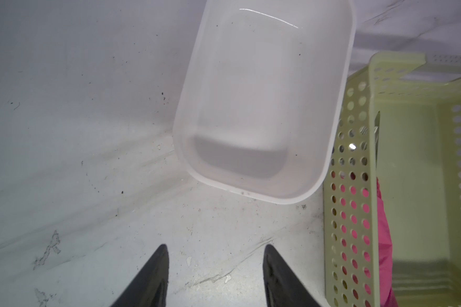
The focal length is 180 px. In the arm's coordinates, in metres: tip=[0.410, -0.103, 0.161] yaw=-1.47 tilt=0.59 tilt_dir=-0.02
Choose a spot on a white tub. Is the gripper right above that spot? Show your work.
White tub: pixel (265, 81)
Going straight down, the gripper lands at: (207, 209)
Gap right in the image ≈ 0.080 m
Gap up in the image ≈ 0.164 m
Image right, in the arm's axes = (cos(yaw), sin(yaw)) = (cos(-1.47), sin(-1.47)) = (0.101, -0.995)
Image up, in the arm's axes = (-sin(yaw), cos(yaw)) = (0.995, 0.101)
Move = gap right × image right + gap up × image up = 0.080 × (0.101, -0.995) + 0.164 × (0.995, 0.101) = (0.171, -0.063) m
Target = tip + move = (0.410, -0.103) + (0.171, -0.063) = (0.581, -0.166) m
Distance to move = √(0.171² + (-0.063)²) = 0.182 m
Lined up (within 0.02 m)? 0.182 ≥ 0.02, so no
